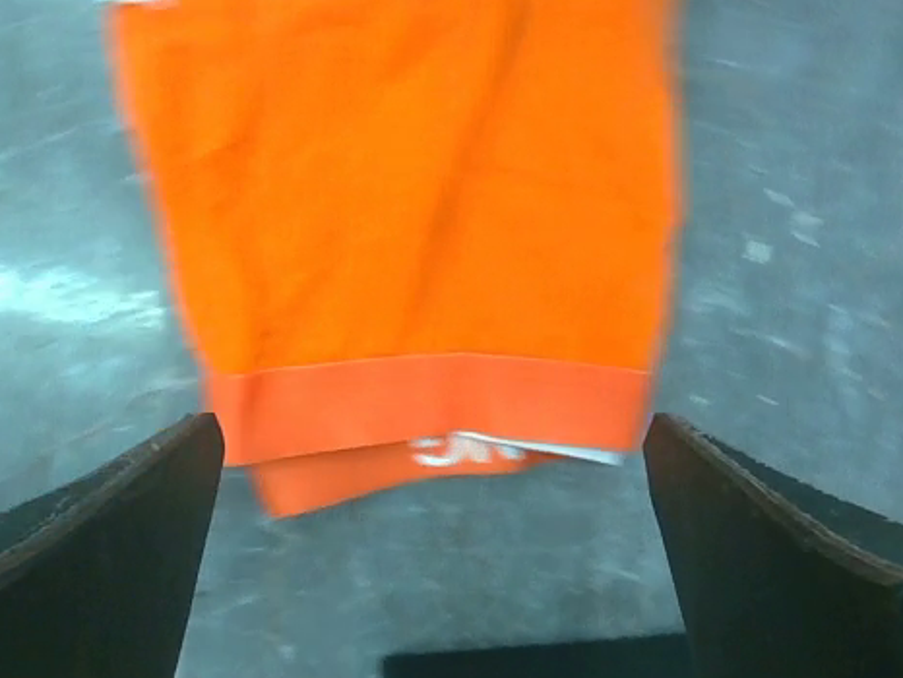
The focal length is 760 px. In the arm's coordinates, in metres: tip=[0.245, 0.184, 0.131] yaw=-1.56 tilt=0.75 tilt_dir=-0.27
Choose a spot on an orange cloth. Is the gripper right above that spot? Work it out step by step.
Orange cloth: at (400, 113)
Going straight down, the gripper lands at: (351, 350)
Gap right in the picture: about 0.016 m
Gap up in the picture: about 0.077 m
Picture right, in the arm's axes = (cos(yaw), sin(yaw)) = (cos(-1.56), sin(-1.56)) = (0.011, -1.000)
Picture up, in the arm's axes = (-sin(yaw), cos(yaw)) = (1.000, 0.011)
Move = gap right * picture right + gap up * picture up = 0.016 * (0.011, -1.000) + 0.077 * (1.000, 0.011) = (0.077, -0.015) m
New position = tip + move = (0.245, 0.184) + (0.077, -0.015) = (0.322, 0.169) m
Length of the move = sqrt(0.077^2 + (-0.015)^2) = 0.078 m
Lined up (within 0.02 m)? 0.078 >= 0.02, so no
